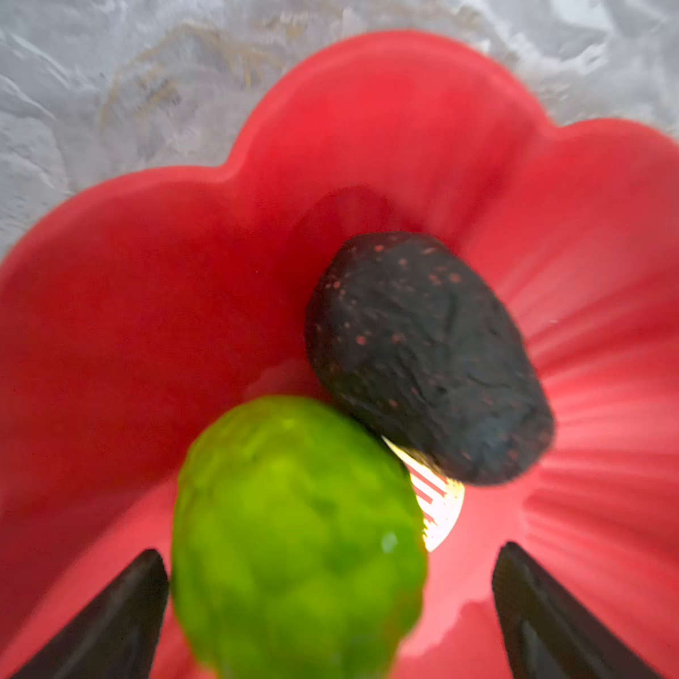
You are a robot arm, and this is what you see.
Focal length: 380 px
Q1. Destination is the black speckled fruit at [413, 338]. Moving the gold emblem there: closer to the camera or farther from the camera?
(A) closer (B) farther
A1. A

Q2. Should the black speckled fruit at [413, 338] go down or up in the frame in order to reach the gold emblem?
(A) up (B) down
A2. B

Q3. State whether the gripper appears to the left or right of the black speckled fruit at [413, 338] in the photo.
(A) left (B) right
A3. A

Q4. Quick one: is the gripper right or left of the gold emblem in the frame?
(A) right (B) left
A4. B

